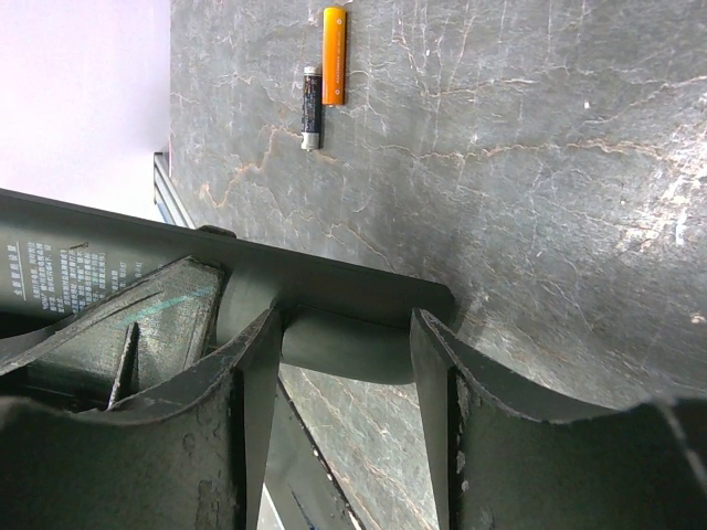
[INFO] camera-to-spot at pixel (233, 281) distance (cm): 14
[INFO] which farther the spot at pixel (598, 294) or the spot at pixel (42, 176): spot at pixel (42, 176)
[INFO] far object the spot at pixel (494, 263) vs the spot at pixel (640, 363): spot at pixel (494, 263)
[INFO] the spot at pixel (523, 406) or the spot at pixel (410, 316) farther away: spot at pixel (410, 316)
